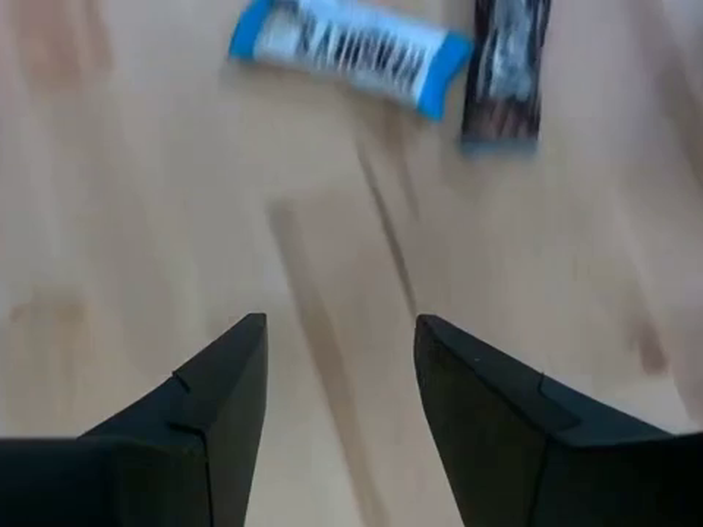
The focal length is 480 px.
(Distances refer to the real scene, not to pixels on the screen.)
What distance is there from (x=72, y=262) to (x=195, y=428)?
170mm

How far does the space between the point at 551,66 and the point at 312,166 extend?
104 millimetres

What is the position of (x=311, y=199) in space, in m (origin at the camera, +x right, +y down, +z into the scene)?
(-0.017, -0.026, 0.196)

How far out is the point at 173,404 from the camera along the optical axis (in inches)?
2.53

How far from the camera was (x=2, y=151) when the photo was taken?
0.196 metres

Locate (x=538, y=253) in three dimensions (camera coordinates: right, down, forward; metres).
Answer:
(0.073, -0.004, 0.195)

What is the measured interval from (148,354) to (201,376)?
13.7 cm

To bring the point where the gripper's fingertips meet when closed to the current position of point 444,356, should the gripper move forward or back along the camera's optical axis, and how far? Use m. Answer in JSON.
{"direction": "back", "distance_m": 0.020}

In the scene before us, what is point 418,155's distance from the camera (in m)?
0.196

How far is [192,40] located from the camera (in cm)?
19.8

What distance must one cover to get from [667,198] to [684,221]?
0.011m

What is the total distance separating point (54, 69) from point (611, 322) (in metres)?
0.256

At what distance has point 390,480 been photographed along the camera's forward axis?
192mm

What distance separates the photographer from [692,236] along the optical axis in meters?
0.195

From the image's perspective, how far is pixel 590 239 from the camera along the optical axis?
19.5cm

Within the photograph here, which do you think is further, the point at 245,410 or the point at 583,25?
the point at 583,25

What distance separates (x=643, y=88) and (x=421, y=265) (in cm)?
11.2

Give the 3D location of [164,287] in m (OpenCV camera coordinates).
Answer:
(-0.079, 0.010, 0.194)

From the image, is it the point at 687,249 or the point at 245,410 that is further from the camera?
the point at 687,249

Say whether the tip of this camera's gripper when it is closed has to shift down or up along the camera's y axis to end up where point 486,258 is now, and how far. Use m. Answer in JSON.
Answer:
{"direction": "up", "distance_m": 0.020}

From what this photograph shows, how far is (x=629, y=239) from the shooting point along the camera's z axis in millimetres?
195

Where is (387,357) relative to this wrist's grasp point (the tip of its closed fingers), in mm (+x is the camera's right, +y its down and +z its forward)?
(14, 20, 84)

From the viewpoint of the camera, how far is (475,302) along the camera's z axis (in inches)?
7.66

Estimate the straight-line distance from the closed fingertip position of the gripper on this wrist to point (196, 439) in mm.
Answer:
56
